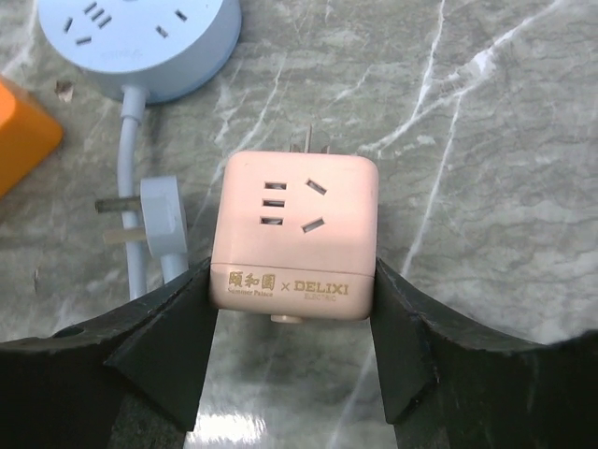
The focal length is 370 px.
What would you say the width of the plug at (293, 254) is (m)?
about 0.055 m
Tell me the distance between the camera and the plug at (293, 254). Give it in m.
about 0.122 m
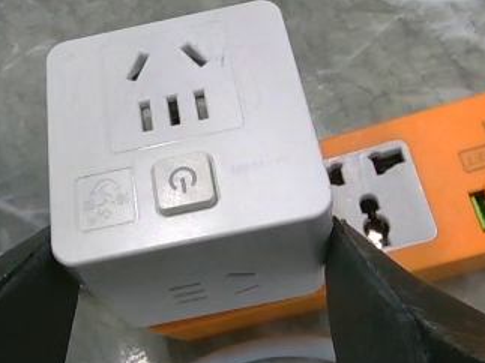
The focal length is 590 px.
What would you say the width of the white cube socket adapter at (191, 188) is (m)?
about 0.058 m
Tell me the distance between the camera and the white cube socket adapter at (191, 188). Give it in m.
about 0.121 m
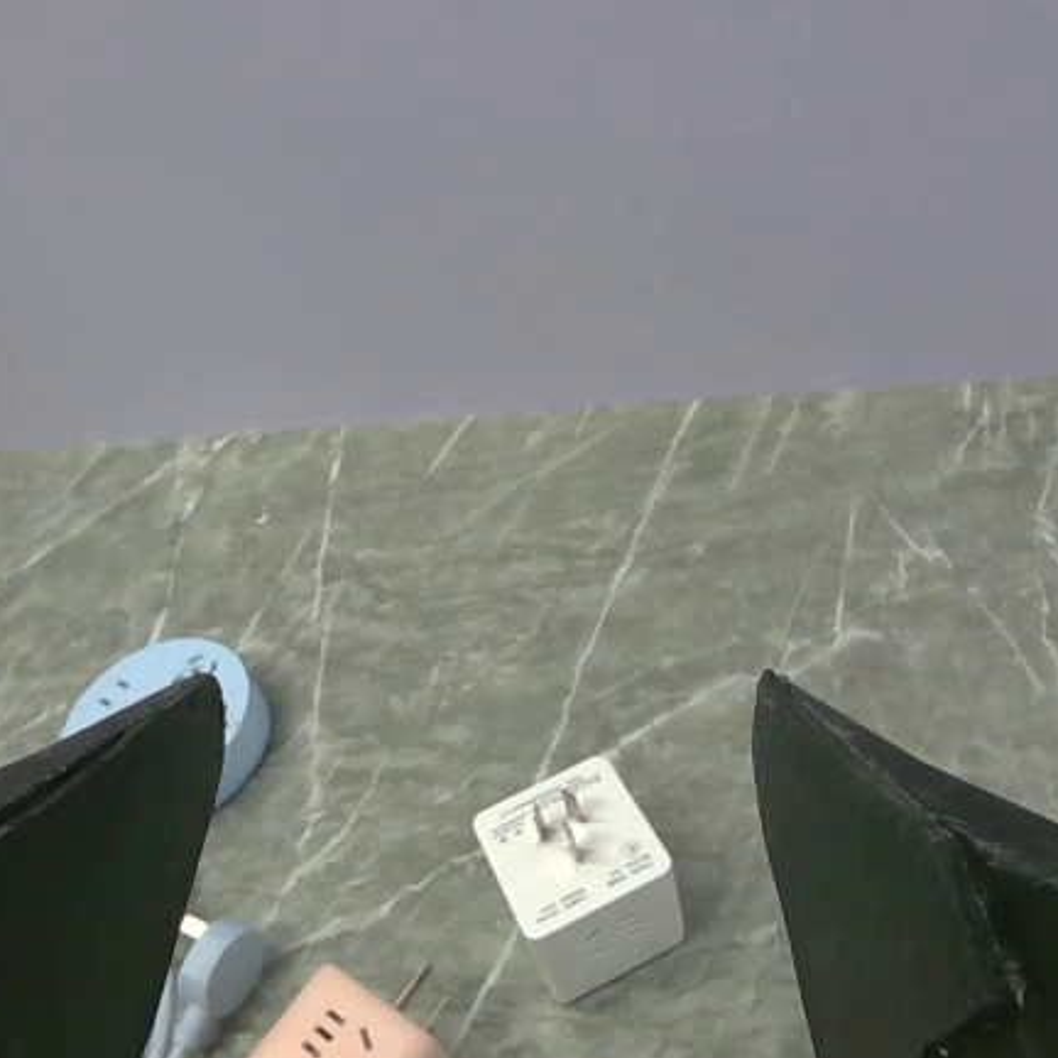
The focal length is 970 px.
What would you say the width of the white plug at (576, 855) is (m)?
about 0.059 m
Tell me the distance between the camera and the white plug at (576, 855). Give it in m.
about 0.356 m
